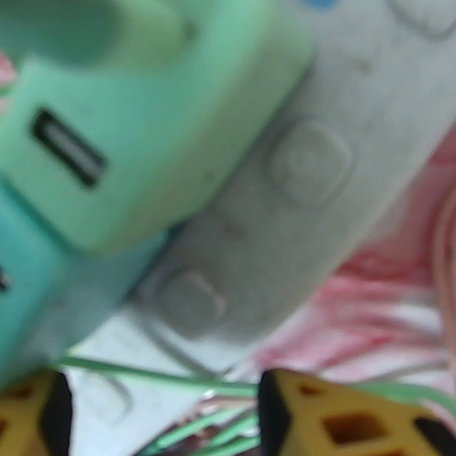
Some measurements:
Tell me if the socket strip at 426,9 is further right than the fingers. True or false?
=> True.
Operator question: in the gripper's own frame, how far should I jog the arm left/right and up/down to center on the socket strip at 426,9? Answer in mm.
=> Right by 47 millimetres, up by 78 millimetres.
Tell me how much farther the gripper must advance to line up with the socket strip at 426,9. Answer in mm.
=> About 22 millimetres.
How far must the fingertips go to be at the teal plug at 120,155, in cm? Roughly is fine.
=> About 6 centimetres.
